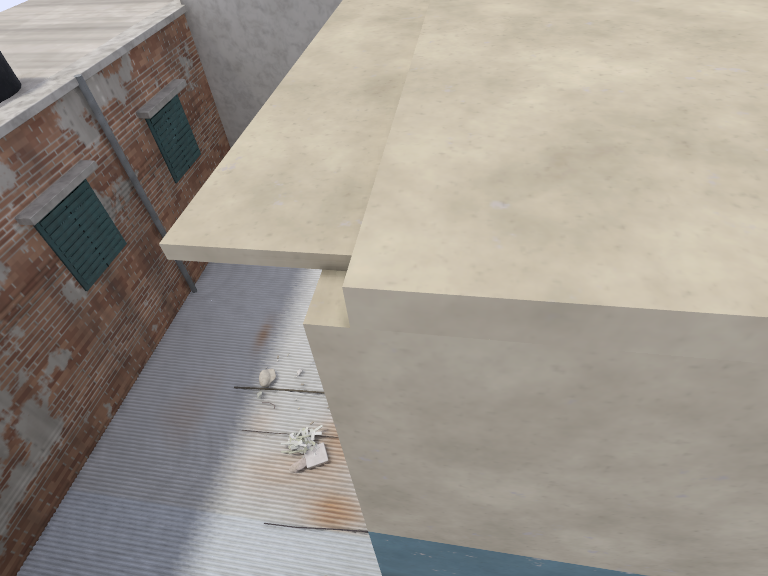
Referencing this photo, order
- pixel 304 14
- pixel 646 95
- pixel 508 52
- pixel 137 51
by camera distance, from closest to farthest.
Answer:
1. pixel 646 95
2. pixel 508 52
3. pixel 137 51
4. pixel 304 14

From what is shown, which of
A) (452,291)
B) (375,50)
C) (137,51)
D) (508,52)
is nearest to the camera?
(452,291)

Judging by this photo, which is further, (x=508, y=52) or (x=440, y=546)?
(x=440, y=546)

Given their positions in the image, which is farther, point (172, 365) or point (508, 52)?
point (172, 365)

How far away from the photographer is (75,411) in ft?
20.084

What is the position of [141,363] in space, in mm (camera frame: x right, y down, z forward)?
(-3967, 1235, 7360)

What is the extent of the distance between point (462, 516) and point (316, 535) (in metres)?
4.604

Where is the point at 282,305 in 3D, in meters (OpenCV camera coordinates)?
(-1.846, 0.318, 8.184)

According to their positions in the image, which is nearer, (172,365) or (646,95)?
(646,95)

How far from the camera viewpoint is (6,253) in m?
5.036

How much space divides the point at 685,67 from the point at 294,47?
7.887 m

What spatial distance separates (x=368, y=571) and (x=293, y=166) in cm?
536.5

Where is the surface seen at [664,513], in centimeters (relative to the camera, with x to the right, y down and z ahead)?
(82.5, 66.3, 132.3)

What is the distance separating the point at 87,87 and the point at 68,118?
1.574 feet

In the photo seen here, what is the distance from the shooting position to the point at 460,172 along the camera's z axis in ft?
3.452

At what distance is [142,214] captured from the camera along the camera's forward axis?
7140 mm

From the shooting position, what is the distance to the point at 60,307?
5.775m

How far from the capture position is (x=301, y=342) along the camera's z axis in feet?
24.816

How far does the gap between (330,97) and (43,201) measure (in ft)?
17.586

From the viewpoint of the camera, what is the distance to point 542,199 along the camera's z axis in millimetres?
960

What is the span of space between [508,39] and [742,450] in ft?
4.742

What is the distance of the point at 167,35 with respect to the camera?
7428 millimetres

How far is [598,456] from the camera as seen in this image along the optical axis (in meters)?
1.134
